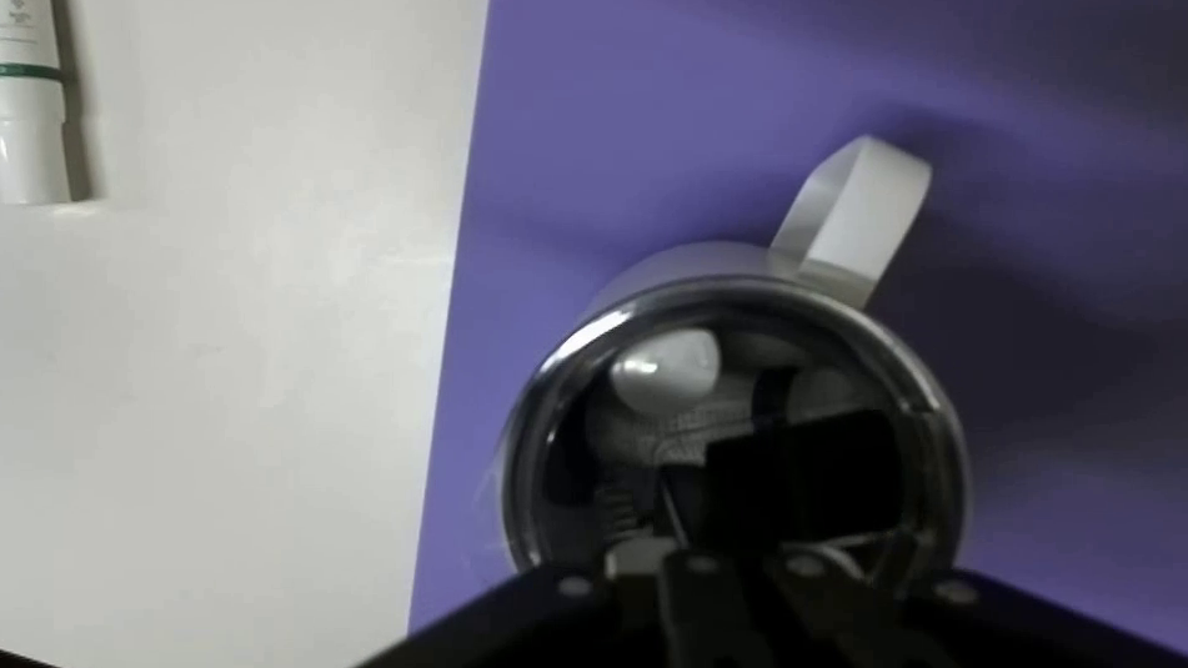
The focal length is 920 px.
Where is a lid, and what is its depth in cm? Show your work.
Position in the image: (25, 140)
Edge pixels: (23, 120), (35, 203)
Size in the image = √((35 - 23)² + (203 - 120)²) = 84 px
Physical size ≈ 2.3 cm
Distance = focal length × physical size / size in the image = 920 × 2.3 / 84 = 25.2 cm
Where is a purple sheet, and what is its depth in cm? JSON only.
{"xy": [1108, 290], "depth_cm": 24.2}
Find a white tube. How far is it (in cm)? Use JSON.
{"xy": [14, 68], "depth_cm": 25.5}
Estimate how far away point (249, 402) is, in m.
0.29
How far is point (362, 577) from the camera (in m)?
0.30
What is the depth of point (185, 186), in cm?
27.6
